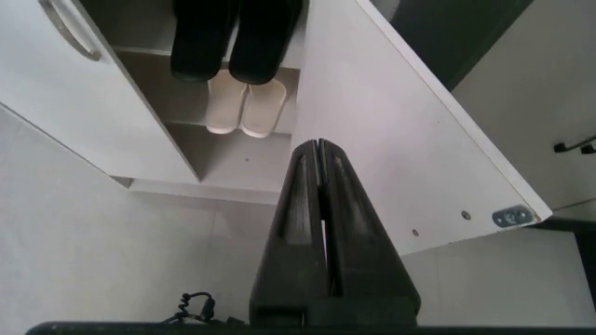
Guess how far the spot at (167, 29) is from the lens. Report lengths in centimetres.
48.5 centimetres, roughly.
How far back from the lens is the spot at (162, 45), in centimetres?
47.3 centimetres, roughly.
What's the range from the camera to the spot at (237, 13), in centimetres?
Estimated at 49.4 centimetres.
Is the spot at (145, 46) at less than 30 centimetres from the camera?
No.
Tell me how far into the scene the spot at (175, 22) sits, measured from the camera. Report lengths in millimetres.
Maybe 489 millimetres.
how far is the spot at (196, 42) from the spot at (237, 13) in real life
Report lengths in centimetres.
That's roughly 8.6 centimetres.
